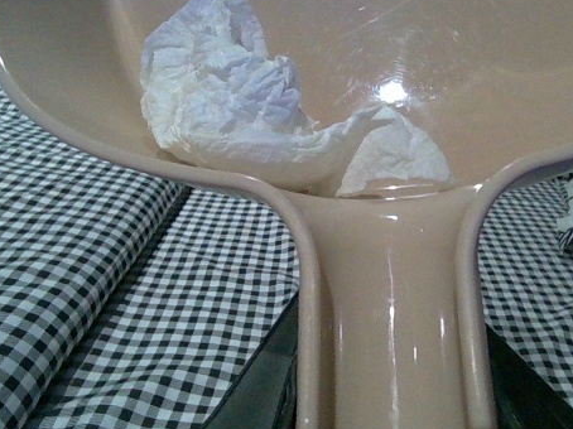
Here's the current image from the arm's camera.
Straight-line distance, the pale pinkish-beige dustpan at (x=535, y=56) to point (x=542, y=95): 0.015 metres.
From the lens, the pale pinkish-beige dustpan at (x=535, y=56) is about 0.149 metres away.
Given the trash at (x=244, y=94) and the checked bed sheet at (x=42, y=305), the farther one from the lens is the checked bed sheet.
